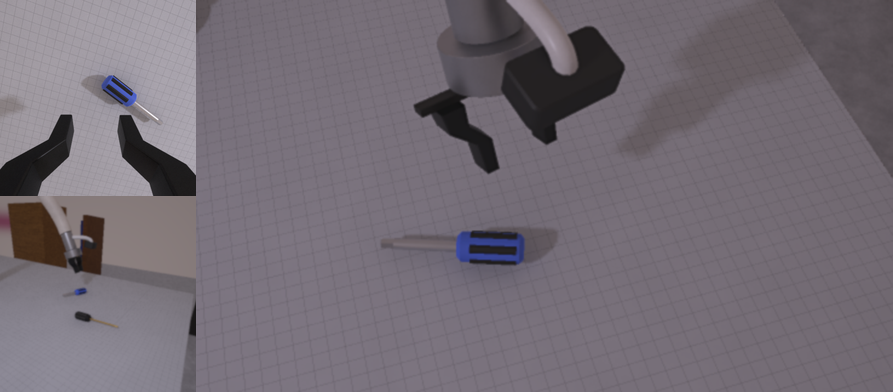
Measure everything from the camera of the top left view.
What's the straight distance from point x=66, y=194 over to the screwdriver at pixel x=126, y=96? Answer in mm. I get 201 mm.
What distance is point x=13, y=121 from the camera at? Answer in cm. 18.1 cm from the camera.
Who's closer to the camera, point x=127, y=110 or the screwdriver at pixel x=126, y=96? It's the screwdriver at pixel x=126, y=96.
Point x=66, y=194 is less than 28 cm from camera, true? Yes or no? Yes.
